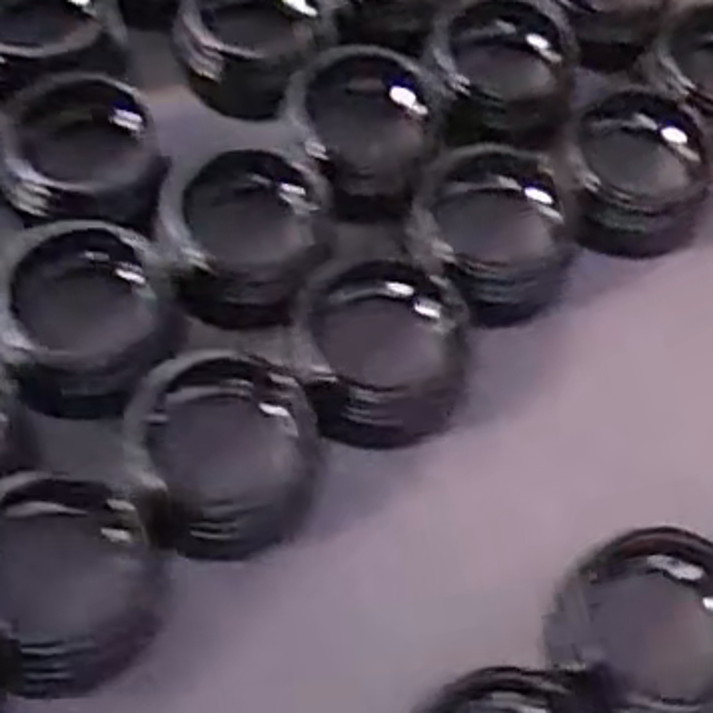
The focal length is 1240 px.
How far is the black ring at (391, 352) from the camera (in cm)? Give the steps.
Endpoints: (380, 256), (380, 448)
Actual size ≈ 7.1 cm
Size in pixels = 448 - 256 = 192 px
Depth = focal length × actual size / size in pixels = 1240 × 7.1 / 192 = 45.9 cm
